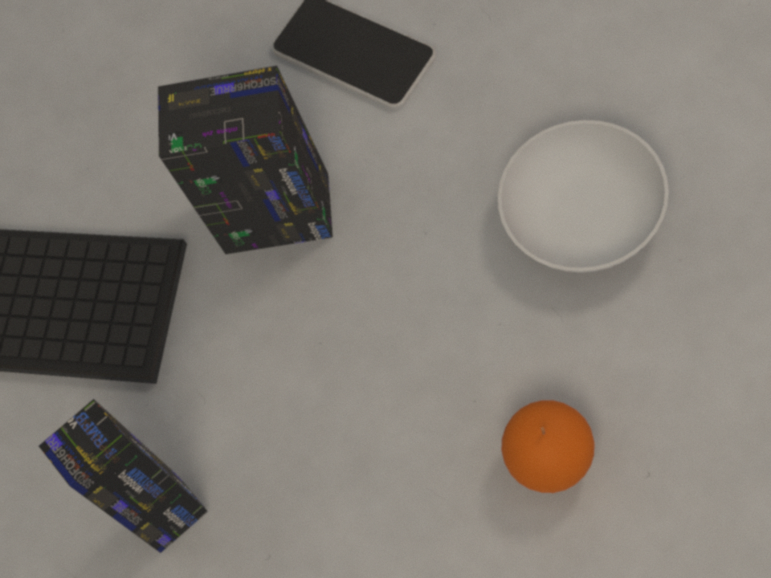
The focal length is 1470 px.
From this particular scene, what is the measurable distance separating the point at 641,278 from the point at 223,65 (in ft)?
1.437

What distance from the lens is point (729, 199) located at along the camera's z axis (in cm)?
120.1

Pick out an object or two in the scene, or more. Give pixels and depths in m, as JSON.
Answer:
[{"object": "box", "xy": [122, 477], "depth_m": 1.042}]

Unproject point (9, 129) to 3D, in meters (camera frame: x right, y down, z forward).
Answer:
(-0.350, -0.148, 1.368)

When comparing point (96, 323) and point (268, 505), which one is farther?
point (96, 323)

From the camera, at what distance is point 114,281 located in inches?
49.77

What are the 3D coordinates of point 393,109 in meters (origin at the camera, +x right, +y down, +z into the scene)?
(0.007, -0.158, 1.295)

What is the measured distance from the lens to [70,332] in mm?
1249

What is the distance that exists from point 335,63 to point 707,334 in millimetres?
415

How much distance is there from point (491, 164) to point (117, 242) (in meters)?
0.332

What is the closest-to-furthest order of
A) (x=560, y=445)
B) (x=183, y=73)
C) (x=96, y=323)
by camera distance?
(x=560, y=445)
(x=96, y=323)
(x=183, y=73)

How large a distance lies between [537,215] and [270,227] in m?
0.223

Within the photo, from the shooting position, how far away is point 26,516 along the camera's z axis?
1206 mm

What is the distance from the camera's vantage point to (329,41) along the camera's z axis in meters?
1.330

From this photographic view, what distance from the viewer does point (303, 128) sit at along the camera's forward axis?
3.930 feet

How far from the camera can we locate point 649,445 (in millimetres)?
1131

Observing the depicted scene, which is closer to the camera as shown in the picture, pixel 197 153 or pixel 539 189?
pixel 197 153

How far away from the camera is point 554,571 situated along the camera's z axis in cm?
110.5
